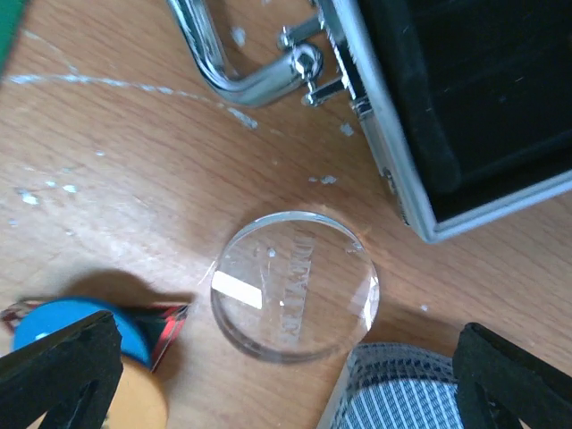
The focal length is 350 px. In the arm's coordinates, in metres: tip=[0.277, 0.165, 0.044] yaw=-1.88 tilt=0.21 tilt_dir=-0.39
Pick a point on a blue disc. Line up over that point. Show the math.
Blue disc: pixel (56, 315)
Spot straight below the gripper: (289, 274)
Offset right in the picture ≈ -0.080 m
Offset up in the picture ≈ -0.008 m
Picture right, in the arm's axes = (cos(yaw), sin(yaw)) = (cos(-1.88), sin(-1.88)) = (-0.304, -0.953)
Picture up, in the arm's axes = (-sin(yaw), cos(yaw)) = (0.953, -0.304)
Move = offset right · picture right + offset up · picture up = -0.080 · (-0.304, -0.953) + (-0.008) · (0.953, -0.304) = (0.017, 0.079) m
New position = tip + move = (0.277, 0.165) + (0.017, 0.079) = (0.294, 0.244) m
Distance to move = √(0.017² + 0.079²) = 0.081 m
Lined up to begin with (within 0.02 m)? 0.081 ≥ 0.02, so no
